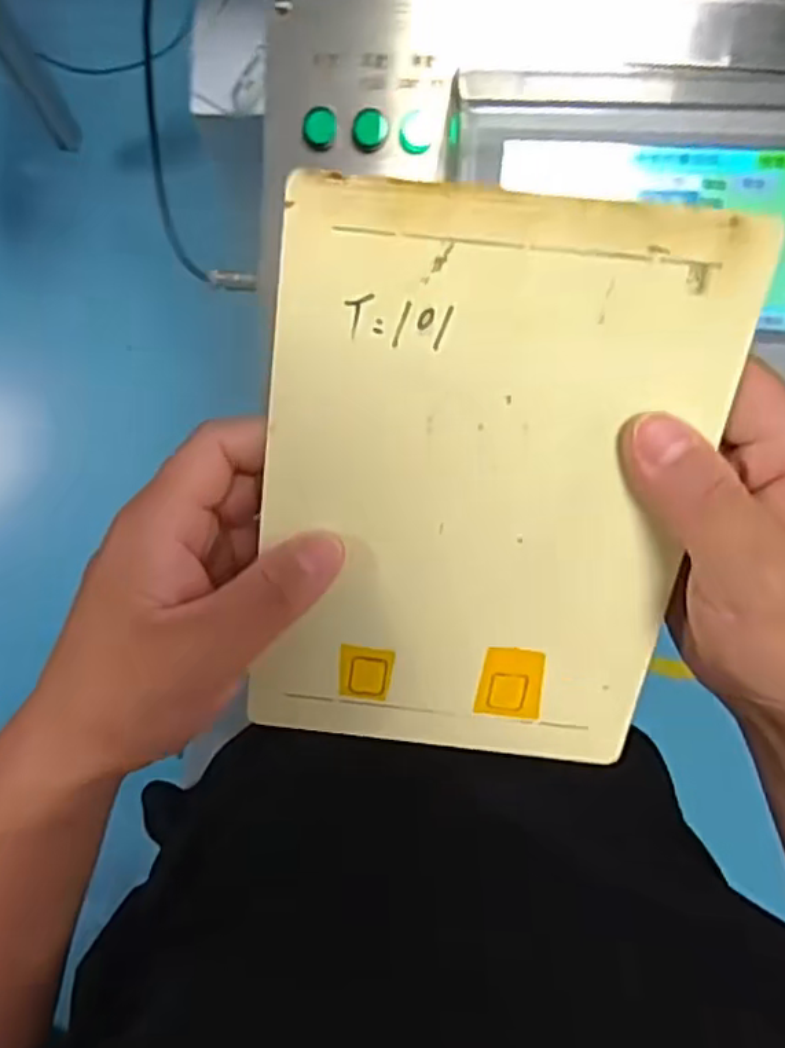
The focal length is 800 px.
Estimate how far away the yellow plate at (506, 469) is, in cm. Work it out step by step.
Opposite edges: (525, 191), (468, 751)
Actual span ≈ 18.3 cm
Apparent span = √((525 − 468)² + (751 − 191)²) = 563 px
Depth = focal length × actual span / apparent span = 800 × 18.3 / 563 = 26.0 cm
